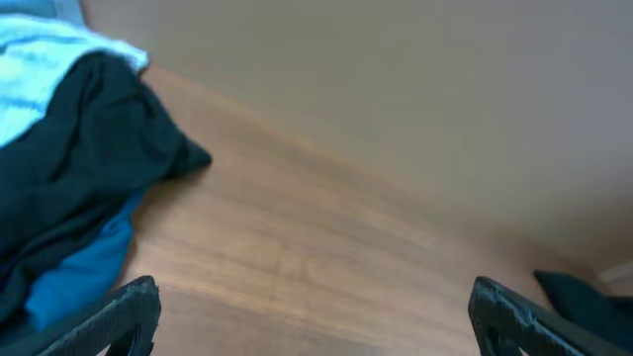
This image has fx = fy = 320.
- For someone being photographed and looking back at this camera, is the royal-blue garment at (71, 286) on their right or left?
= right
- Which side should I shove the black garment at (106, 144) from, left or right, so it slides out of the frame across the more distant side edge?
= left
